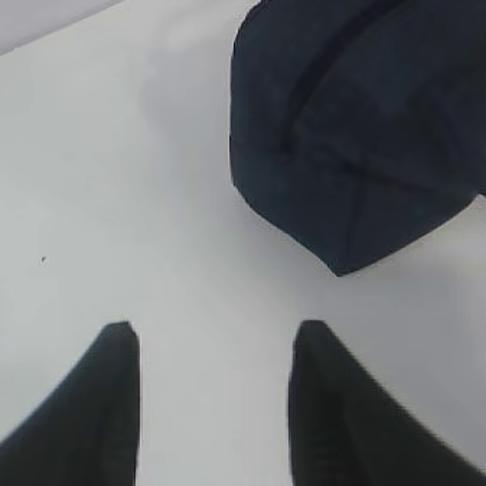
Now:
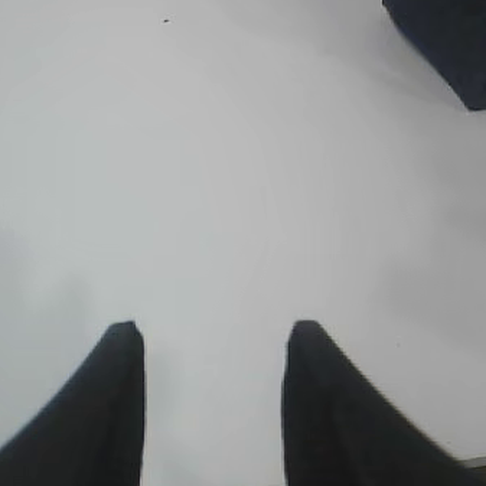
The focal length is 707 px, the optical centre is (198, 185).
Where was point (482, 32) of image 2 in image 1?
[329, 221]
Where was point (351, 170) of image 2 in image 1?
[258, 377]
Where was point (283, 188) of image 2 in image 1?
[205, 419]
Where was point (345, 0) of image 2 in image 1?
[196, 179]
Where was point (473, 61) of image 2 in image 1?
[329, 240]
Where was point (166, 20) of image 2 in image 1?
[37, 254]
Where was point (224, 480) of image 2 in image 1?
out of view
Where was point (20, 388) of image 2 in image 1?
out of view
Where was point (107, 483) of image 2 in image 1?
on the gripper
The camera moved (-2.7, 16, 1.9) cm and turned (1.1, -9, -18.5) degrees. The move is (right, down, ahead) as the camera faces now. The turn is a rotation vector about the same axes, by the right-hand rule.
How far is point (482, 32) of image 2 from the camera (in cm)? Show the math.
Same point in image 1: (329, 221)
Lens distortion: small
Without the rotation = (329, 221) rotated by (-1.1, 9, 18.5) degrees = (425, 296)
Shift in y = 296 - 32 = 264 px
Pixels from centre = 296 - 185 = 111 px
Depth = (focal length * move down - pixels from centre * move ahead) / shift = (707 * 16 - 111 * 1.9) / 264 = (11312 - 210.9) / 264 = 11101.1 / 264 = 42.0 cm
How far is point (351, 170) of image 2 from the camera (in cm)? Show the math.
Same point in image 1: (258, 377)
Lens distortion: small
Without the rotation = (258, 377) rotated by (-1.1, 9, 18.5) degrees = (302, 423)
Shift in y = 423 - 170 = 253 px
Pixels from centre = 423 - 185 = 238 px
Depth = (focal length * move down - pixels from centre * move ahead) / shift = (707 * 16 - 238 * 1.9) / 253 = (11312 - 452.2) / 253 = 10859.8 / 253 = 42.9 cm
